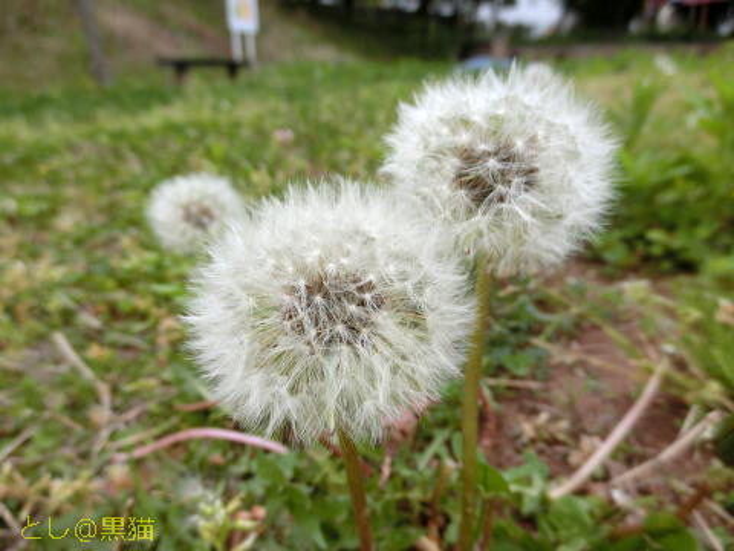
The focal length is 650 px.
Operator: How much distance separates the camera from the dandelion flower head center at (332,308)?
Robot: 11.6 centimetres
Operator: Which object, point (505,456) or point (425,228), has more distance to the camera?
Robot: point (505,456)
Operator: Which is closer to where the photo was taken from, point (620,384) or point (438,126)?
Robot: point (438,126)
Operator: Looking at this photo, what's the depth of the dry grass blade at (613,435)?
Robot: 16.2 centimetres
